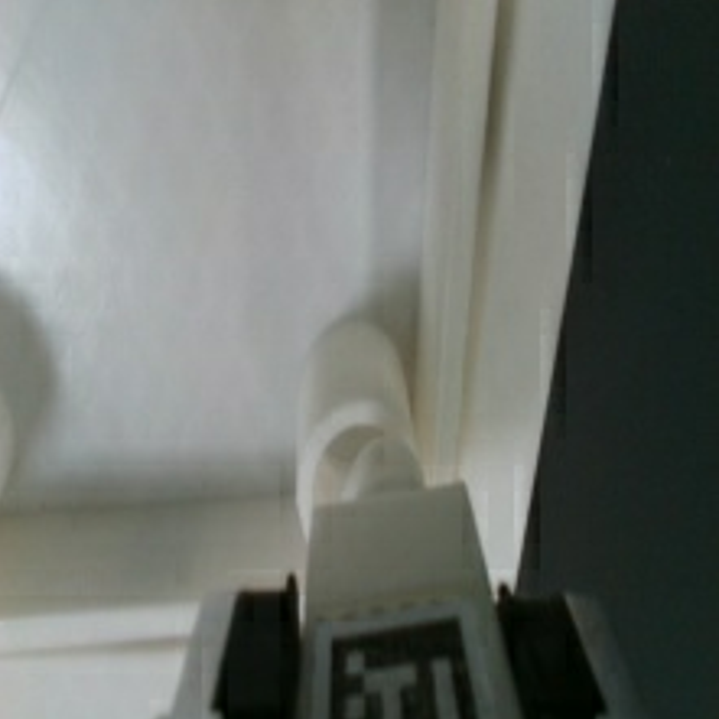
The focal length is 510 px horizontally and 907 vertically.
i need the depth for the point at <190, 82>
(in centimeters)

The camera is 12.6 cm from the point at <190, 82>.

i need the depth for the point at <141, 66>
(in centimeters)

The camera is 12.4 cm from the point at <141, 66>.

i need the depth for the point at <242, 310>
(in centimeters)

The camera is 14.3 cm from the point at <242, 310>.

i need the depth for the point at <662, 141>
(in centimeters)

The camera is 14.6 cm from the point at <662, 141>.

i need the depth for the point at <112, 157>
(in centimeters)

The camera is 12.9 cm from the point at <112, 157>.

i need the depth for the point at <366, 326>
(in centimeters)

The camera is 14.5 cm from the point at <366, 326>.

